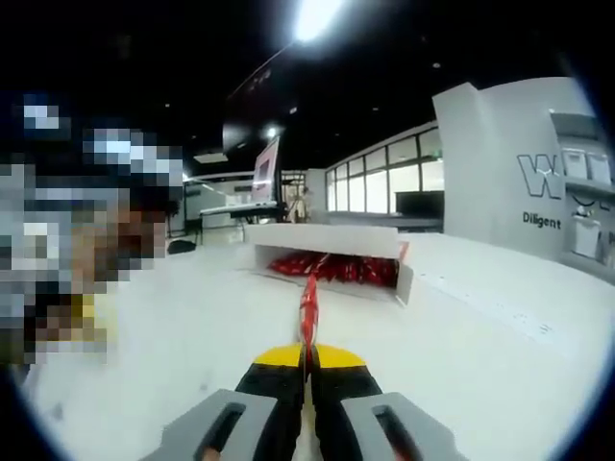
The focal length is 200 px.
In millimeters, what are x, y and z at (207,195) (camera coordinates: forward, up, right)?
(4683, 1364, -2603)

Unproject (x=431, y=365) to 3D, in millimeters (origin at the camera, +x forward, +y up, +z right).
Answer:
(110, -87, 92)

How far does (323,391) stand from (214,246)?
2.007 feet

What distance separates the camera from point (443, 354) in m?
0.118

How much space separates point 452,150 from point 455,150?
64 millimetres

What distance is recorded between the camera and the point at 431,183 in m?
2.689

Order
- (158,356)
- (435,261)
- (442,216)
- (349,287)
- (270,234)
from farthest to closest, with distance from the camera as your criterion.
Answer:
(442,216)
(435,261)
(270,234)
(349,287)
(158,356)

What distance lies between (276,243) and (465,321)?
28.5cm

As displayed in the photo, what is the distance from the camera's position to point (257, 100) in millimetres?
641

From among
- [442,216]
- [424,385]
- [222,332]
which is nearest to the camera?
[424,385]

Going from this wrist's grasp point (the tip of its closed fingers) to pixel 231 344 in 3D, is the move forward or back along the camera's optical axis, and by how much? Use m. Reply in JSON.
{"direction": "forward", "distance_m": 0.022}

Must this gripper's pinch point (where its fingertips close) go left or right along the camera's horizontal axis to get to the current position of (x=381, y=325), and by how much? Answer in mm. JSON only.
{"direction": "right", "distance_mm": 59}

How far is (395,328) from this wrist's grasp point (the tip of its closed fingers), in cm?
8.4

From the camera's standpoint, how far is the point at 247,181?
484.9 cm

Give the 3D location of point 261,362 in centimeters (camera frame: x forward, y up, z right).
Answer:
(8.2, -5.3, -2.1)

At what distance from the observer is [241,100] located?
0.723m

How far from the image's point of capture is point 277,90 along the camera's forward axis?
1.820 ft

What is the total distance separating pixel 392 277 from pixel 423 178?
11.174ft

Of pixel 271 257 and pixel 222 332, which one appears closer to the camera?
pixel 222 332

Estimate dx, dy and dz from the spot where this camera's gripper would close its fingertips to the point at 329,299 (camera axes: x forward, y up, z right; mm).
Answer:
(112, -7, 15)

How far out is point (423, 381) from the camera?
0.319ft

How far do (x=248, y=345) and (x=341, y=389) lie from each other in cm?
10.9

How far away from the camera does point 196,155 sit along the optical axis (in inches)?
160.34

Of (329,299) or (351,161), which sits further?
(351,161)

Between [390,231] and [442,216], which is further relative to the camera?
[442,216]

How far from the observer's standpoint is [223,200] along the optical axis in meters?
4.793

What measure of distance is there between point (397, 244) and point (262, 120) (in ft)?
2.269
